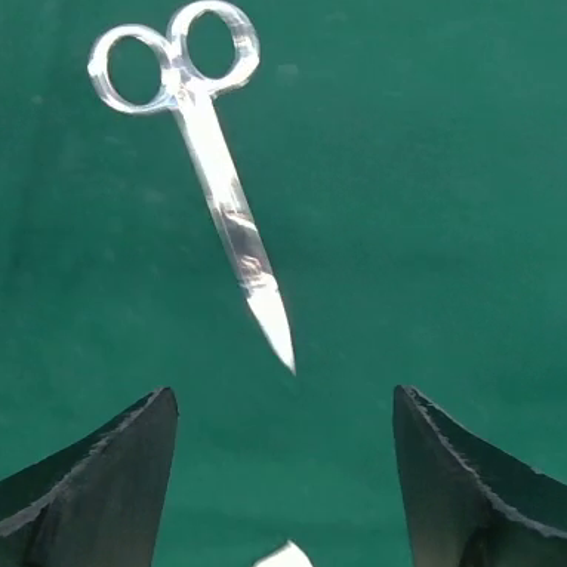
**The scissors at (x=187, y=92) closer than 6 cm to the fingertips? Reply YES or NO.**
NO.

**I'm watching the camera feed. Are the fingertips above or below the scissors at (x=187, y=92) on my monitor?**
Below.

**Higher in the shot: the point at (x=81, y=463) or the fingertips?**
The fingertips.

